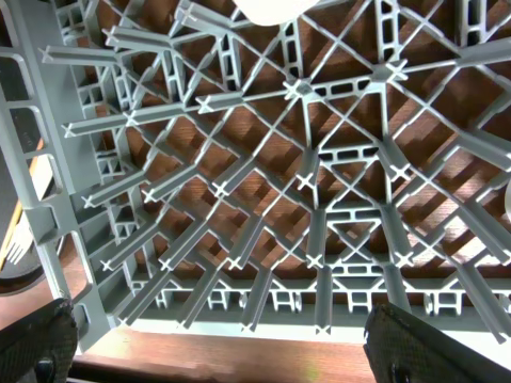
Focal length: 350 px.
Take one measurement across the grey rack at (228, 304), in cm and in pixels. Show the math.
Real size ≈ 24.9 cm
Edges: (258, 50), (258, 335)
Size in the image = 335 − 50 = 285 px
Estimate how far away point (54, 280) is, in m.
0.288
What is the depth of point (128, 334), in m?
0.422
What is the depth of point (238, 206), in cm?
31.1
